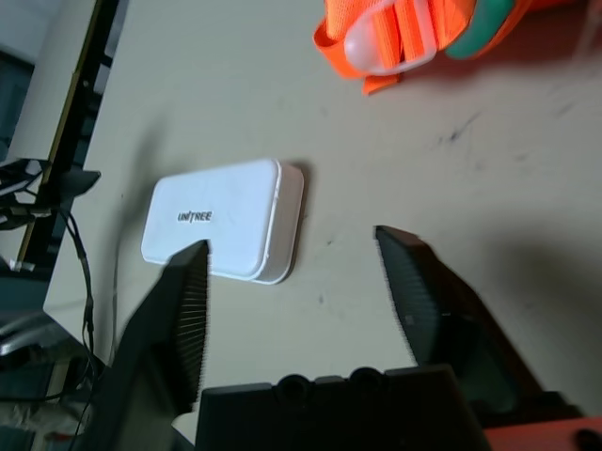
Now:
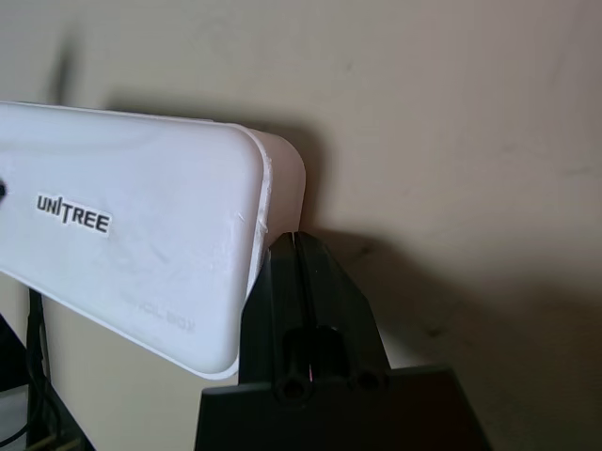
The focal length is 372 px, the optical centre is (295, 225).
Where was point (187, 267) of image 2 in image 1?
[227, 211]
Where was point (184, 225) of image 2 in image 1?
[227, 193]
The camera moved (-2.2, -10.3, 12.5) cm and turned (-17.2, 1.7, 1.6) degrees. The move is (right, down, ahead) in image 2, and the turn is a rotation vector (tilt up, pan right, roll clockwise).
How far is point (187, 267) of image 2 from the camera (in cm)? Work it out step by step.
In image 1: (227, 211)
Lens distortion: small
With the camera's turn undone = (227, 211) rotated by (17.2, -1.7, -1.6) degrees = (209, 96)
Disparity in y = 96 − 267 = -171 px
Pixels from centre = 96 − 225 = -129 px
Depth = (focal length × move down − pixels from centre × move ahead) / disparity = (372 × (-10.3) − (-129) × 12.5) / (-171) = (-3831.6 − (-1612.5)) / (-171) = -2219.1 / (-171) = 13.0 cm
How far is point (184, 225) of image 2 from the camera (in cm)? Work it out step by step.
In image 1: (227, 193)
Lens distortion: small
With the camera's turn undone = (227, 193) rotated by (17.2, -1.7, -1.6) degrees = (207, 76)
Disparity in y = 76 − 225 = -149 px
Pixels from centre = 76 − 225 = -149 px
Depth = (focal length × move down − pixels from centre × move ahead) / disparity = (372 × (-10.3) − (-149) × 12.5) / (-149) = (-3831.6 − (-1862.5)) / (-149) = -1969.1 / (-149) = 13.2 cm
